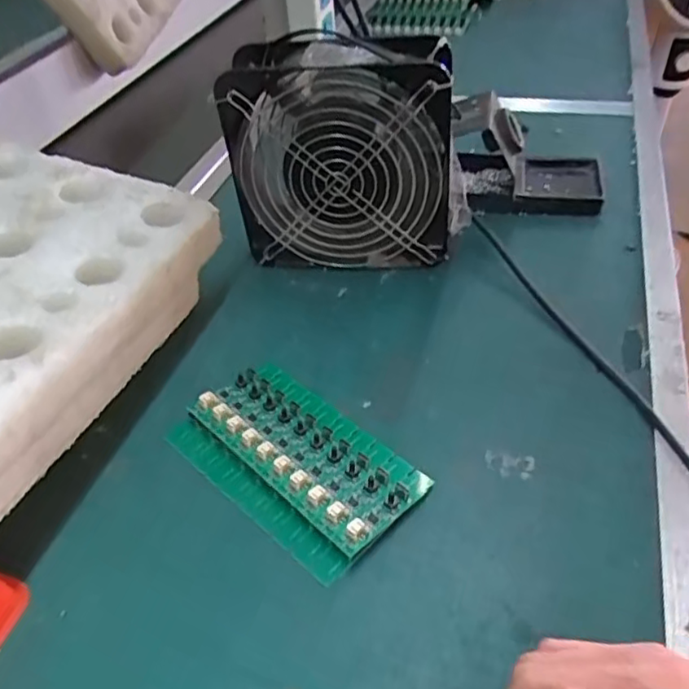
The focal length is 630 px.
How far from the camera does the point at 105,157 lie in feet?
2.418

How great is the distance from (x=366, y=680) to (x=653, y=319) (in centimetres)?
28.8

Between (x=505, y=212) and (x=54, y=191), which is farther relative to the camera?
(x=505, y=212)

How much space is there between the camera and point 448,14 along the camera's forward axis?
860mm

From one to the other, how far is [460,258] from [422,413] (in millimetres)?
140

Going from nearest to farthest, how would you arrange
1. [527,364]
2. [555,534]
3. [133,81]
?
1. [555,534]
2. [527,364]
3. [133,81]

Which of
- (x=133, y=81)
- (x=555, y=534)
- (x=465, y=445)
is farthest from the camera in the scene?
(x=133, y=81)

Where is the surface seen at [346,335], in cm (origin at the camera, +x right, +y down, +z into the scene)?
(0.1, -0.6, 42.1)

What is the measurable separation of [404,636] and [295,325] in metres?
0.219

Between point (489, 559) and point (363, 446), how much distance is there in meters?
0.089

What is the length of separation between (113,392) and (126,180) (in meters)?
0.151

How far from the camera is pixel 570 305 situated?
42.0 cm

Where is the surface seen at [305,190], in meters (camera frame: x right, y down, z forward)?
(-0.027, -0.107, 0.433)

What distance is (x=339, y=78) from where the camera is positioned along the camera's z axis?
379 mm

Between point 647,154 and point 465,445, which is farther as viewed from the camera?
point 647,154

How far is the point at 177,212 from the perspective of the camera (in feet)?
1.340

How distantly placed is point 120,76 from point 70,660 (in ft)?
2.120

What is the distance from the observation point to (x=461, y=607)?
0.284 m

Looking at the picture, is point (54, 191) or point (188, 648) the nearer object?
point (188, 648)

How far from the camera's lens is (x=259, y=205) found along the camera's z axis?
447 millimetres

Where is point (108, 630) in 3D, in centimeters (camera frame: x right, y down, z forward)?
(-10.9, 13.3, 29.0)

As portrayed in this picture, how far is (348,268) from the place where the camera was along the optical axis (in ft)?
1.560

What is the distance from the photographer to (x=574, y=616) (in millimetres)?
276
